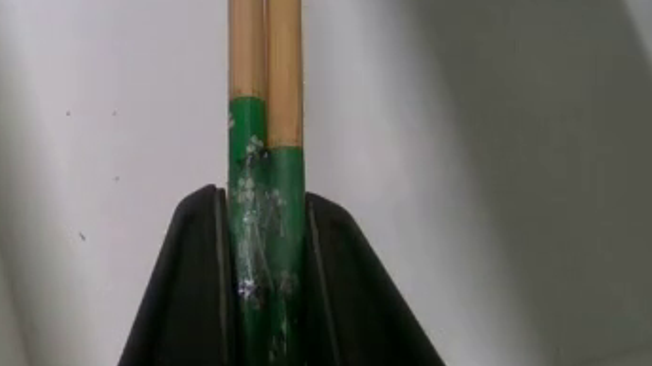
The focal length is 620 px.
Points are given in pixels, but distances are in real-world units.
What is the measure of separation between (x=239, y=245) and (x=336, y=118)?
208 millimetres

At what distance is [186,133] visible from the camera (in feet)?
0.95

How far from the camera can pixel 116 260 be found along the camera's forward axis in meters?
0.27

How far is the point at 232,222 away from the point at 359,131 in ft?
0.68

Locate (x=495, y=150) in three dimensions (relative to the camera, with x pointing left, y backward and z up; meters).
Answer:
(-0.081, -0.325, 0.015)

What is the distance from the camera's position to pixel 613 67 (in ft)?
1.15

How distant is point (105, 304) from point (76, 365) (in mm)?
29

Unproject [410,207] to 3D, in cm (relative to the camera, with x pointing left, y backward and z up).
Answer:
(-3.8, -30.5, -1.2)

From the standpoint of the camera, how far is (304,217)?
0.364 ft

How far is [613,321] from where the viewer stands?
0.31 meters

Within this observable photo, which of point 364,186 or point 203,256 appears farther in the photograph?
point 364,186

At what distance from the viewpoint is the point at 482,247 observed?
0.31 metres

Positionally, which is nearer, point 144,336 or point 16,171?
point 144,336

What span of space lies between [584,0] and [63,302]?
0.30 metres

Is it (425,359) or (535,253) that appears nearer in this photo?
(425,359)

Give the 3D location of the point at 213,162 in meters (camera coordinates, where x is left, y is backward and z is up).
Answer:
(0.053, -0.288, 0.010)

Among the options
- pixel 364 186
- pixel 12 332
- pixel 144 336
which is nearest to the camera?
pixel 144 336

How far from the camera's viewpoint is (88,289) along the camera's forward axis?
262 millimetres

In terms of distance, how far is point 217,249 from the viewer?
103 millimetres

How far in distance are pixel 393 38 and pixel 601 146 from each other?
0.12 m

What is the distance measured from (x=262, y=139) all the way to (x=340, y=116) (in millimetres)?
199

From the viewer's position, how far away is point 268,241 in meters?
0.11

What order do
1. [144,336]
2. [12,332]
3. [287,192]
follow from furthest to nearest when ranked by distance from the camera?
[12,332] → [287,192] → [144,336]
